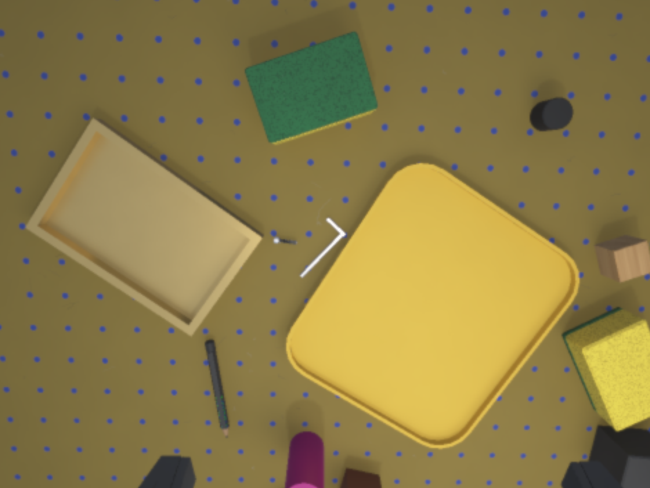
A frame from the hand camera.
Input: Say the depth of the hex key at <328, 248>.
Output: Maybe 40.2 cm.
Input: The tray at <430, 307> from the hex key at <328, 248>, distance?
Output: Around 11.0 cm, point to point.
Input: Report the point-to-point distance between the sponge at <311, 89> and the cylinder at <304, 476>.
Output: About 31.5 cm.
Input: depth of the pencil at <217, 386>
Output: That's 42.1 cm.
